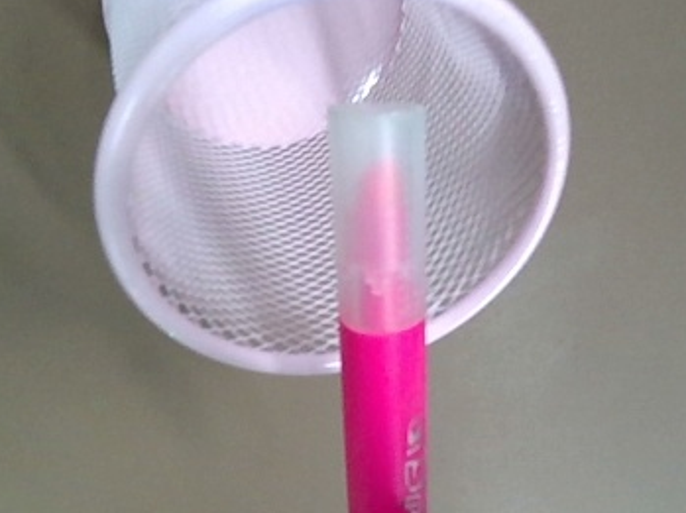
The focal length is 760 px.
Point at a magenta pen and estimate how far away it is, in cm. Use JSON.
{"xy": [376, 140], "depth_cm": 11.7}
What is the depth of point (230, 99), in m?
0.22
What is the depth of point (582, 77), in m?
0.26
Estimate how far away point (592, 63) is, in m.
0.26
